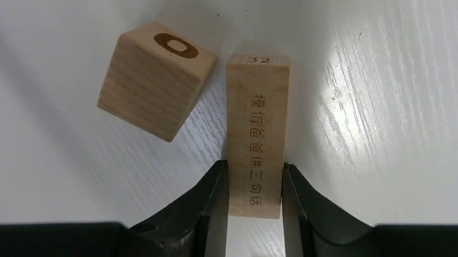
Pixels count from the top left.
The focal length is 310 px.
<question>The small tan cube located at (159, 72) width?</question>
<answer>Roughly 31 mm.</answer>
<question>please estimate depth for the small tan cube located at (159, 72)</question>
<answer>Roughly 104 mm.</answer>
